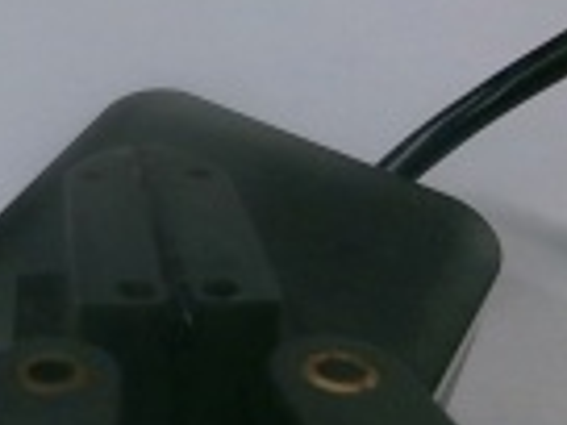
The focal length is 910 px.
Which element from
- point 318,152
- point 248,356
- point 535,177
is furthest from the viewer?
point 535,177

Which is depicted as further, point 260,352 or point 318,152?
point 318,152

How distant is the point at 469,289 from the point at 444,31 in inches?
5.42

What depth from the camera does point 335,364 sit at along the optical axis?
0.244 ft

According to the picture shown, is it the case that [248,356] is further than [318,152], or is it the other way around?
[318,152]

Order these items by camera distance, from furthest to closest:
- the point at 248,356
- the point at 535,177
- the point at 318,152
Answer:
1. the point at 535,177
2. the point at 318,152
3. the point at 248,356

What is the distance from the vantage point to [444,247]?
123mm

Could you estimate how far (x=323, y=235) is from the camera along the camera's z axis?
0.122 metres

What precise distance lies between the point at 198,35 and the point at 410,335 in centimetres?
14.8

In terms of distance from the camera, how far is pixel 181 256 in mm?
84

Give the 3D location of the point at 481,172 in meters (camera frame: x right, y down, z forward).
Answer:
(0.041, -0.009, 0.213)

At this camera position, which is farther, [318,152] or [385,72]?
[385,72]

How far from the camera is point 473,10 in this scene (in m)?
0.250

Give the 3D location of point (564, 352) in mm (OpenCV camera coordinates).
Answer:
(49, 25, 184)

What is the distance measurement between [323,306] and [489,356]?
84mm

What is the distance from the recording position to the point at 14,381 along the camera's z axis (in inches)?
2.63

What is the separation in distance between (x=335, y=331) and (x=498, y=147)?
0.129 meters

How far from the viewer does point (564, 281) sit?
0.195 m

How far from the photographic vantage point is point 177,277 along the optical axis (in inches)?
3.18

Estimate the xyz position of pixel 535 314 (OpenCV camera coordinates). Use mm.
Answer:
(46, 19, 189)

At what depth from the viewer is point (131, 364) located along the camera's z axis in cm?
7.6

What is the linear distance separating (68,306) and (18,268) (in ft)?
0.062

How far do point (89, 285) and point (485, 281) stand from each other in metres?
0.059
